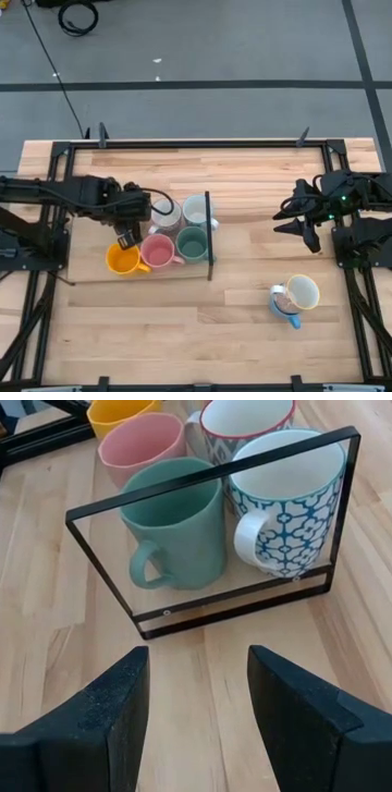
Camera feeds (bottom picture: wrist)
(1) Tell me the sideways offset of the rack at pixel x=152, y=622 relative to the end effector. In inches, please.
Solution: From here, 1.1 in left.
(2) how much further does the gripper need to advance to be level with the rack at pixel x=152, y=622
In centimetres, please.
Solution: 25.6 cm.
